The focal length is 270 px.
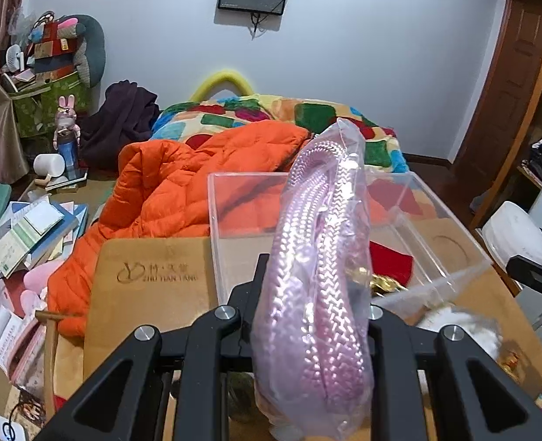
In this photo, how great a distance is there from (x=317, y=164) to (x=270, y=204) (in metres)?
0.18

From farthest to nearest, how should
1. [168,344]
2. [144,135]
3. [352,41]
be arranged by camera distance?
[352,41], [144,135], [168,344]

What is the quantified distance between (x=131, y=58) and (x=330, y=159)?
1.83 meters

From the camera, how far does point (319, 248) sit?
77 millimetres

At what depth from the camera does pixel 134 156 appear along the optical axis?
0.40 m

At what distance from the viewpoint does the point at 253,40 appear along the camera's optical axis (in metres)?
1.40

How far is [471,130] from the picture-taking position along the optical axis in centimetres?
183.9

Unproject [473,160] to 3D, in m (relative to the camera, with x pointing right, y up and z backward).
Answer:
(1.799, 0.504, -1.863)

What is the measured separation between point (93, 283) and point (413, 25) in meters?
2.19

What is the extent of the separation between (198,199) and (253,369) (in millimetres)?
293

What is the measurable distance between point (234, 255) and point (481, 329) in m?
0.25

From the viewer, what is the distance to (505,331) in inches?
8.74

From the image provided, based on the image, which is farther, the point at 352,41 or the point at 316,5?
the point at 352,41

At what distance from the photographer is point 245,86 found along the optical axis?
1590 mm

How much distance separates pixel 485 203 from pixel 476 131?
40.58 inches

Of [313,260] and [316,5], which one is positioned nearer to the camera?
[313,260]

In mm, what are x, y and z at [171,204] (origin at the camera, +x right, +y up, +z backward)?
(-135, 19, -345)

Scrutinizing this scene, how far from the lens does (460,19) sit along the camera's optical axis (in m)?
1.27

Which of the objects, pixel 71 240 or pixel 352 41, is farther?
pixel 352 41

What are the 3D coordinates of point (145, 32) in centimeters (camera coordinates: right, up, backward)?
(-82.7, 112.4, -123.3)

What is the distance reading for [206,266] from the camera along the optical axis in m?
0.26

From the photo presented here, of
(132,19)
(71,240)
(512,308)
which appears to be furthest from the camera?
(132,19)

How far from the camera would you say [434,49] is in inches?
58.14
